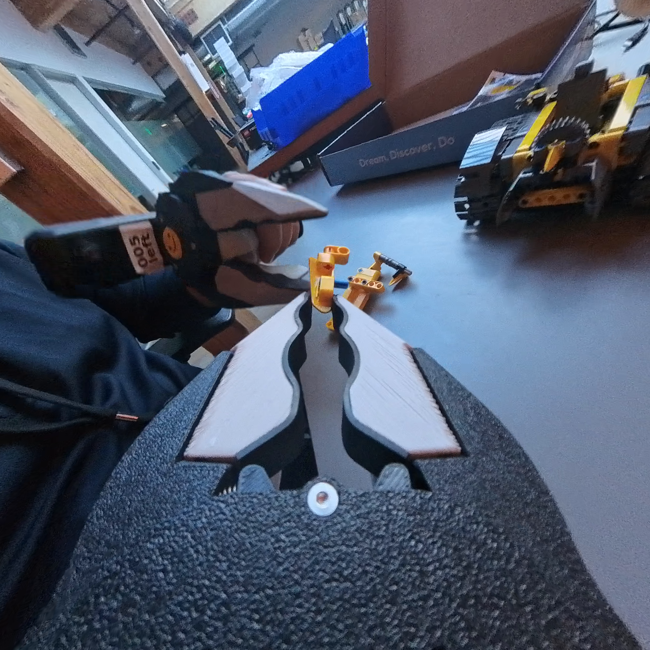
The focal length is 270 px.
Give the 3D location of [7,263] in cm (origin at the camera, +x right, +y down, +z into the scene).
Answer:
(-30.2, -5.8, 25.9)

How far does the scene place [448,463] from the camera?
62 mm

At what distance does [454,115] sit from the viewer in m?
0.314

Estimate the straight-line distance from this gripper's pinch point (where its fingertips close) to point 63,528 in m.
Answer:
0.218

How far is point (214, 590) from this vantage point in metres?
0.041

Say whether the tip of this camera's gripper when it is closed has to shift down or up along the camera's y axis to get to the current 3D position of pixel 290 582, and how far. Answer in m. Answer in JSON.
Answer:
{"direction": "down", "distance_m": 0.053}

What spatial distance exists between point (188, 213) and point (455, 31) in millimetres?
564

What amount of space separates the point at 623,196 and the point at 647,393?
0.473ft

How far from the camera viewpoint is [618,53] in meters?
0.343

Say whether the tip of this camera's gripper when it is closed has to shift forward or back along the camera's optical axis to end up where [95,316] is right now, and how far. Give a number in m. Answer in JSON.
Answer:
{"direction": "forward", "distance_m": 0.140}

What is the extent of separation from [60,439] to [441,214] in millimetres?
398

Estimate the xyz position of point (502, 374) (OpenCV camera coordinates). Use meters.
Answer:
(0.109, 0.030, 0.167)

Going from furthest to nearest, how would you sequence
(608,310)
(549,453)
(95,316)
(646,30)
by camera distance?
1. (646,30)
2. (95,316)
3. (608,310)
4. (549,453)

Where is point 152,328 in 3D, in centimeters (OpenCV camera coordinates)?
(-24.9, 0.5, 39.3)

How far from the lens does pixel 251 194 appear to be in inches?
6.31

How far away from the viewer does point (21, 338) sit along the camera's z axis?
223 millimetres

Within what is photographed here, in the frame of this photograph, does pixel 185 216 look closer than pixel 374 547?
No

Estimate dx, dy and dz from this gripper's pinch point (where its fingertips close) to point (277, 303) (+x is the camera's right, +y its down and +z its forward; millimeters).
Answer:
(-33, -1, 36)

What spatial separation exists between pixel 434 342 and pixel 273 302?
0.123 meters

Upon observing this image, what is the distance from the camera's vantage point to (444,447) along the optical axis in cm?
6.5

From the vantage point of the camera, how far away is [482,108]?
0.966 ft

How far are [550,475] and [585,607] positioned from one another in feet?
0.364

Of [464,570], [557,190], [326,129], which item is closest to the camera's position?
[464,570]

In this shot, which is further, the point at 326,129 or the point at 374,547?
the point at 326,129

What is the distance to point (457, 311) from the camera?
0.698ft

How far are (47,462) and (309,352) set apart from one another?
0.203 metres
